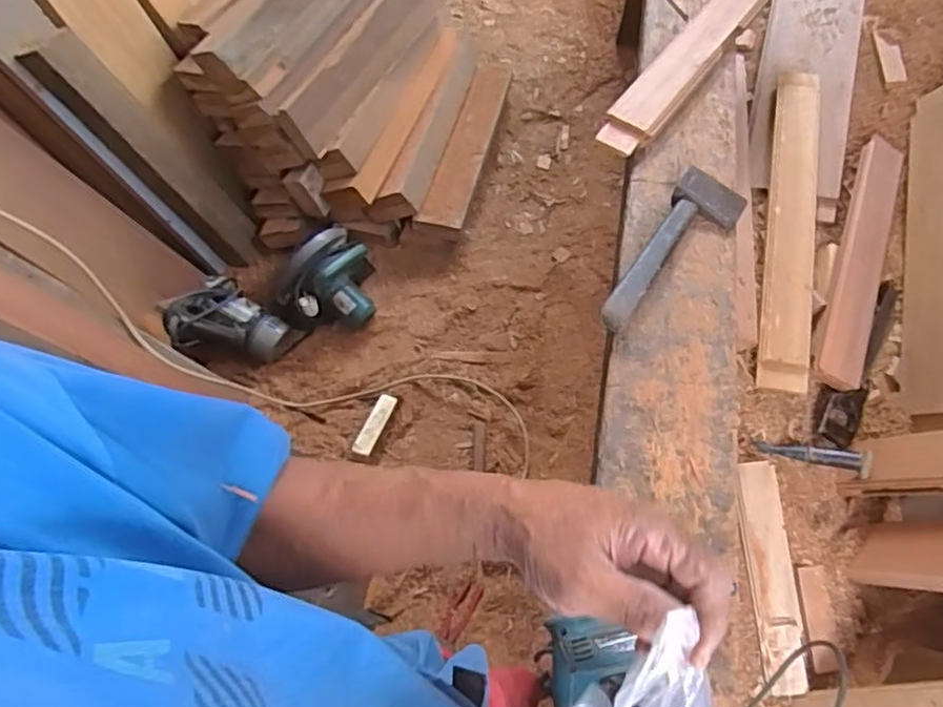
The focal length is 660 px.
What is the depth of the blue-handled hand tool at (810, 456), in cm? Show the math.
Edges: (753, 441), (868, 466)
Physical span across the view ~ 20.1 cm
Span in the image = sqrt((868 - 753)**2 + (466 - 441)**2) = 118 px
Depth = focal length * physical span / span in the image = 660 * 20.1 / 118 = 112.4 cm
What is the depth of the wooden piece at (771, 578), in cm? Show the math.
Edges: (753, 462), (790, 696)
Physical span across the view ~ 38.6 cm
Span in the image = sqrt((790 - 753)**2 + (696 - 462)**2) = 237 px
Depth = focal length * physical span / span in the image = 660 * 38.6 / 237 = 107.5 cm
